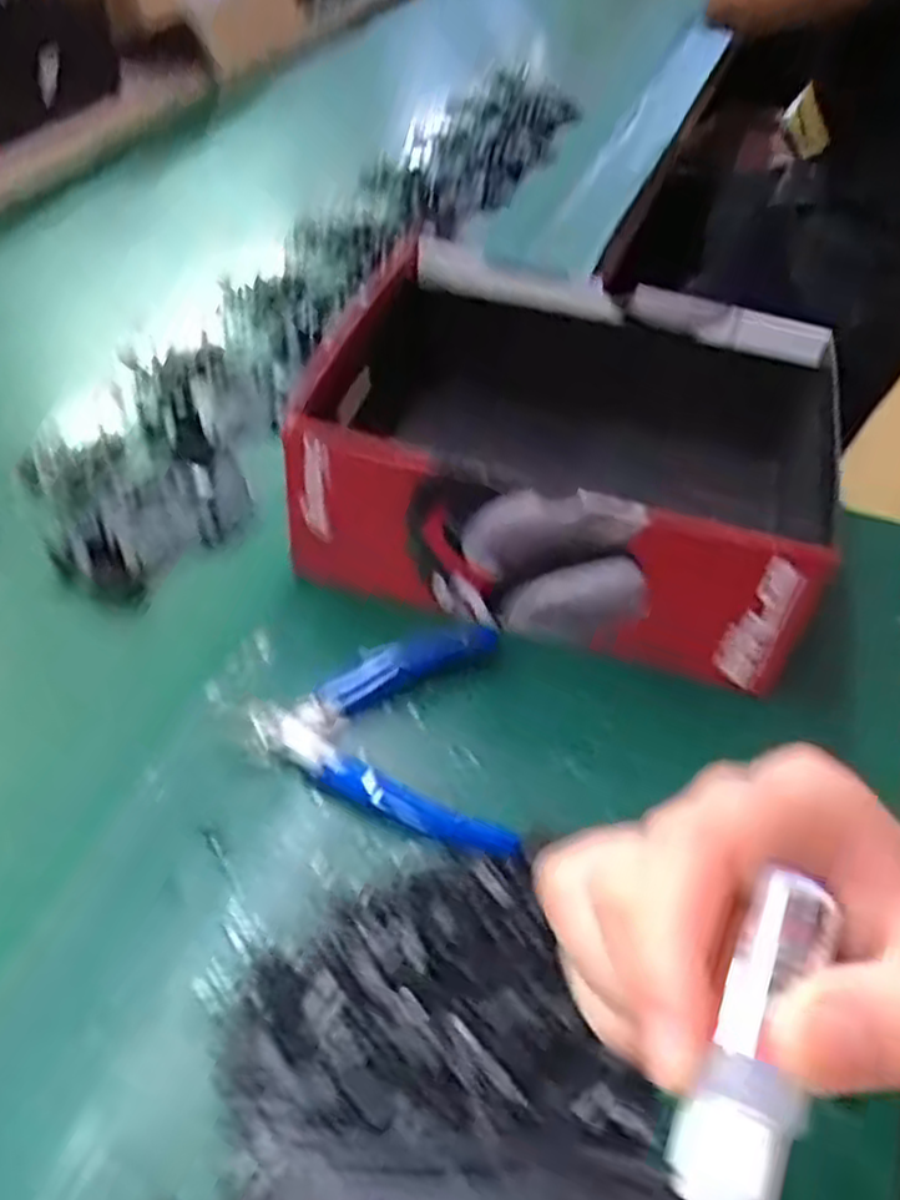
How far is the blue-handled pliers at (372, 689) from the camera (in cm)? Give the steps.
Edge pixels: (258, 722), (522, 849)
Actual size across the view ≈ 12.7 cm
Apparent size = √((522 - 258)² + (849 - 722)²) = 293 px
Focal length ≈ 930 px
Distance from the camera = focal length · actual size / apparent size = 930 · 12.7 / 293 = 40.3 cm
